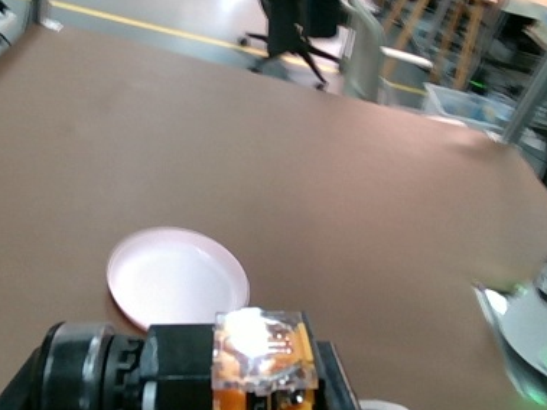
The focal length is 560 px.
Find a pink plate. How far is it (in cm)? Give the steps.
Position in the image: (178, 276)
Endpoints: (107, 282), (242, 268)
Span in pixels = √((242 - 107)² + (282 - 268)²) = 136 px
Physical span ≈ 19.4 cm
Depth = focal length × physical span / span in pixels = 560 × 19.4 / 136 = 79.9 cm
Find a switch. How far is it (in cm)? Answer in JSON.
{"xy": [220, 407], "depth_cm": 12.3}
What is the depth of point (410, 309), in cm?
87.3
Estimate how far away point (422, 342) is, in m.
0.818
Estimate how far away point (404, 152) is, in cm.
134.0
